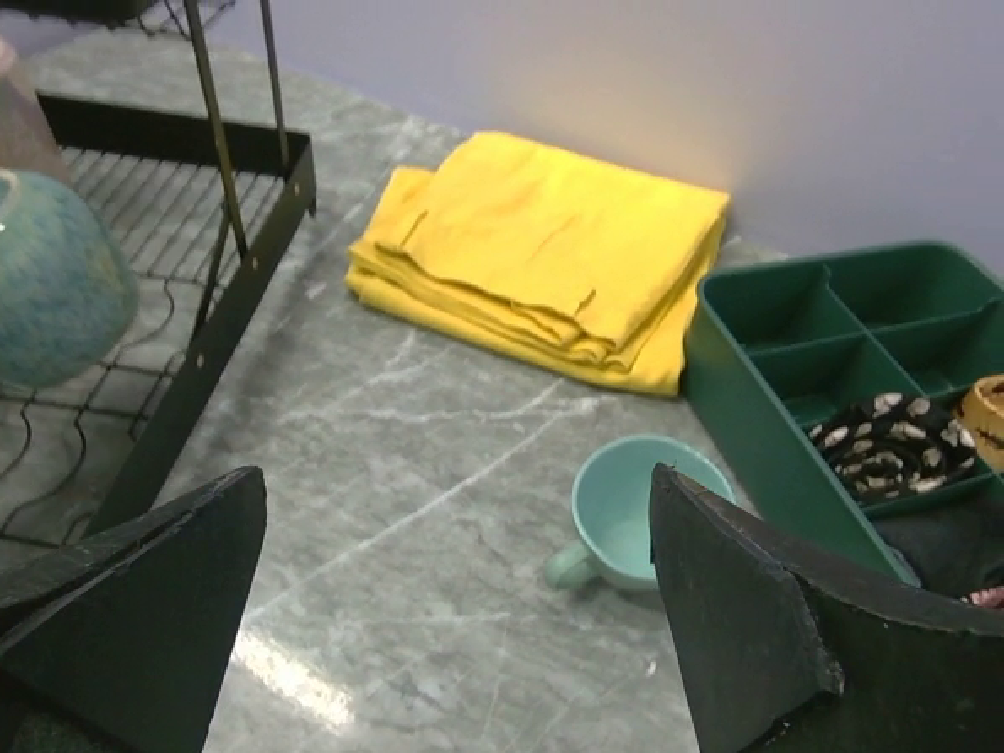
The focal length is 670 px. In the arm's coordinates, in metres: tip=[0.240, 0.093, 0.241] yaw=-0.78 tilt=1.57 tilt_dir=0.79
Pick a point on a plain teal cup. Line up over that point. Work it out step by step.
Plain teal cup: at (611, 488)
Where the gripper would land: (443, 741)
Offset right in the picture ≈ 0.094 m
Offset up in the picture ≈ 0.132 m
Picture right, in the arm's axes = (cos(yaw), sin(yaw)) = (cos(-0.78), sin(-0.78)) = (0.711, -0.703)
Picture up, in the arm's axes = (-sin(yaw), cos(yaw)) = (0.703, 0.711)
Move = offset right × picture right + offset up × picture up = 0.094 × (0.711, -0.703) + 0.132 × (0.703, 0.711) = (0.160, 0.028) m
Target = tip + move = (0.240, 0.093) + (0.160, 0.028) = (0.400, 0.121) m
Length of the move = √(0.160² + 0.028²) = 0.162 m
Lined up already (within 0.02 m)? 0.162 ≥ 0.02, so no
